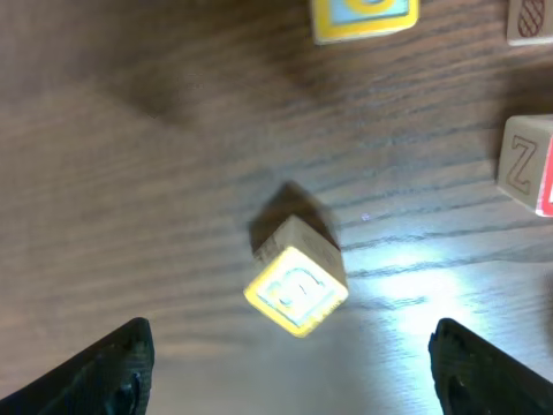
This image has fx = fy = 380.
[request] checking depth order, the spot at [451, 261] or the spot at [150, 52] nearer the camera?
[reply] the spot at [150, 52]
[request] Find the distance between the spot at [402, 73] and the camera. I need it in m.
[reply] around 0.140 m
[request] Depth check: is the spot at [523, 333] in front of the spot at [67, 105] from the camera's point of view?
[reply] no
[request] How far away does the spot at [122, 151] sit from the point where this was shot? I need it in m.
[reply] around 0.159 m
